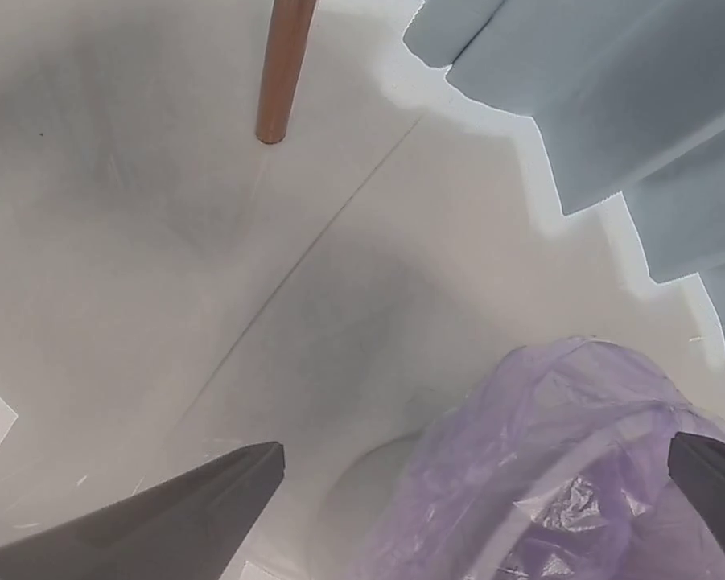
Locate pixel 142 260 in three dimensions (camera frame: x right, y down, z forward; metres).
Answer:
(-0.176, -0.020, 0.325)

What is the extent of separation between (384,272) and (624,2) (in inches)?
13.68

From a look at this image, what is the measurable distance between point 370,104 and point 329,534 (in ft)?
1.35

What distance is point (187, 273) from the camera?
334mm

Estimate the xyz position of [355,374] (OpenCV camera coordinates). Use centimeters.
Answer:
(-0.7, 7.2, 35.9)

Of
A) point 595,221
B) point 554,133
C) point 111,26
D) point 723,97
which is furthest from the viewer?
point 595,221

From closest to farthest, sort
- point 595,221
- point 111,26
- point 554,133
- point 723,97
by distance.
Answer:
point 723,97, point 111,26, point 554,133, point 595,221

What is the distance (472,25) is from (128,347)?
418mm

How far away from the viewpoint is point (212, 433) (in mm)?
314

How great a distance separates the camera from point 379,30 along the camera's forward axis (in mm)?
455

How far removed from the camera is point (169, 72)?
0.36 meters

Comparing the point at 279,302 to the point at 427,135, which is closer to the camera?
the point at 279,302

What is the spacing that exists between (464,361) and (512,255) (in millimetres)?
138

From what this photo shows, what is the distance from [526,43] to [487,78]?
0.06 m

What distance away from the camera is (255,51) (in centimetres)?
39.4

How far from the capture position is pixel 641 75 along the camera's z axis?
1.047 ft

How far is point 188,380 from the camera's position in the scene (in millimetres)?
318

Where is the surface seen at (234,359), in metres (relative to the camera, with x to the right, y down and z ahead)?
(-0.101, 0.055, 0.332)

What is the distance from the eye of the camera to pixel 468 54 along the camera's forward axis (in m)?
0.39

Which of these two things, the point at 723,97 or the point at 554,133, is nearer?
the point at 723,97

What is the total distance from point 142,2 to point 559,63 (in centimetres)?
45.0

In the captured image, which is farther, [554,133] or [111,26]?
[554,133]

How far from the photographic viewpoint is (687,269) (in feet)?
1.43
